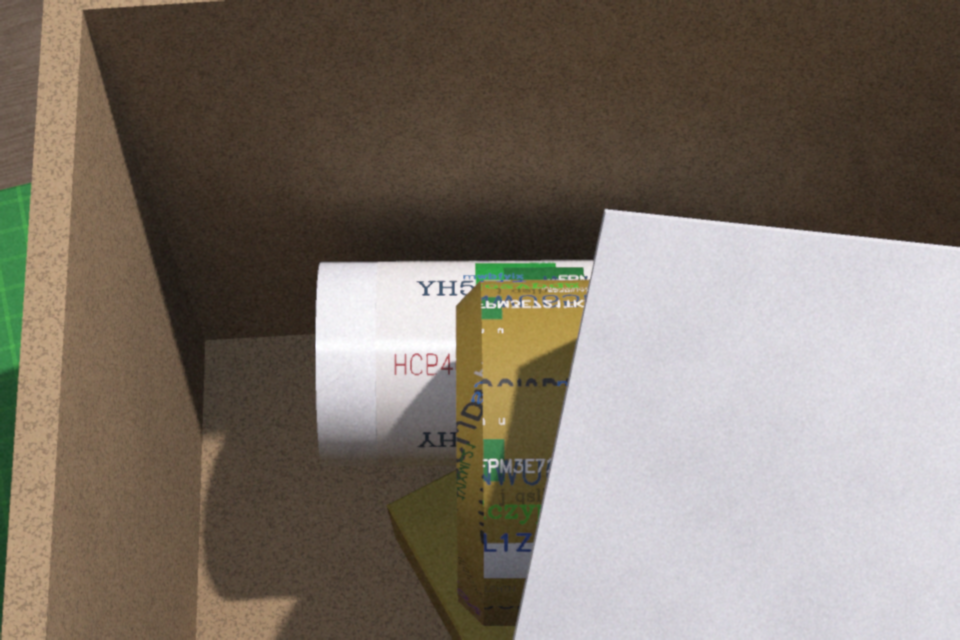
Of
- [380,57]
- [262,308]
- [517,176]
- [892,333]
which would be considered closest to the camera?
[892,333]

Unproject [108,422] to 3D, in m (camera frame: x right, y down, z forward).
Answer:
(-0.087, 0.024, 0.652)

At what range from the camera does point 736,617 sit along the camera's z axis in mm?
553

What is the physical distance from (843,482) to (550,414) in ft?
0.295

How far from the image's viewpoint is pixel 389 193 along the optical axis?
2.383 ft

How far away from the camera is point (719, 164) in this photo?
717mm

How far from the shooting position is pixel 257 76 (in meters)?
0.676

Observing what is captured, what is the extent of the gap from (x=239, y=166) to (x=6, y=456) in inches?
5.13

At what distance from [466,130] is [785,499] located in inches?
7.06

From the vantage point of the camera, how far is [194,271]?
0.761 metres

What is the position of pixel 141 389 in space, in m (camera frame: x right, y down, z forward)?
(-0.085, 0.017, 0.696)

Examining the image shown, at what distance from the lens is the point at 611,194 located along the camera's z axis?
2.392ft

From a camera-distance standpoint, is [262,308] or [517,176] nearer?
[517,176]

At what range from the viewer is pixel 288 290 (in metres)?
0.771

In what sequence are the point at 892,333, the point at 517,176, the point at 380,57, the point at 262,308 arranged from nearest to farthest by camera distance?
the point at 892,333, the point at 380,57, the point at 517,176, the point at 262,308

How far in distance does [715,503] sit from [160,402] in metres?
0.207

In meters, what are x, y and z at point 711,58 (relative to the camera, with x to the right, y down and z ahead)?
(0.056, -0.063, 0.673)

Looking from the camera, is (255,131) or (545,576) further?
(255,131)

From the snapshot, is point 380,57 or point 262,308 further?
point 262,308

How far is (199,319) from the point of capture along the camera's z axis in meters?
0.785

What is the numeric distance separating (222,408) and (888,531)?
0.939 ft

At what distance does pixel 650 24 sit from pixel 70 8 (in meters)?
0.137

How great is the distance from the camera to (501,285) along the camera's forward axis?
0.649 m
